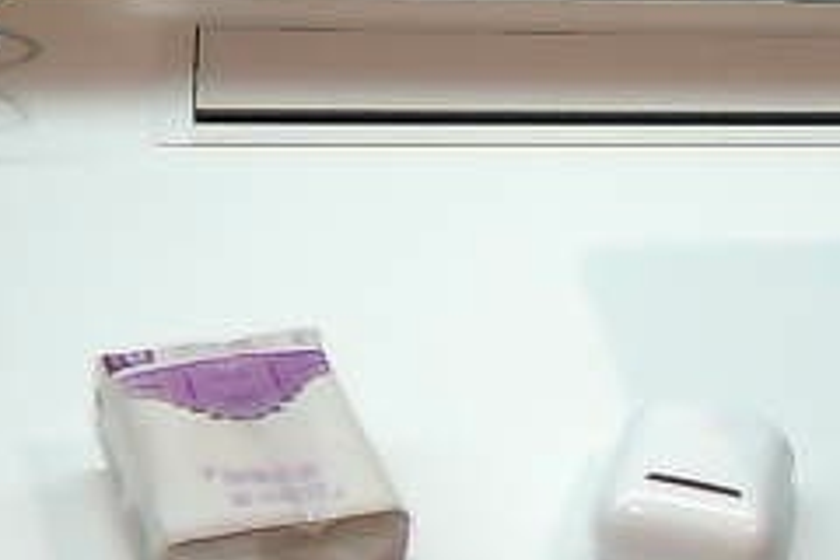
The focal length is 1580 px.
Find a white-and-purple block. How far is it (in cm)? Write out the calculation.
Location: (246, 481)
Edges: (121, 507), (379, 462)
Size in pixels = √((379 − 121)² + (507 − 462)²) = 262 px
Actual size ≈ 5.5 cm
Distance = focal length × actual size / size in pixels = 1580 × 5.5 / 262 = 33.2 cm
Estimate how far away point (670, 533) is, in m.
0.348
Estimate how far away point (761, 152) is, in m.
0.570
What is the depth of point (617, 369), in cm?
43.4
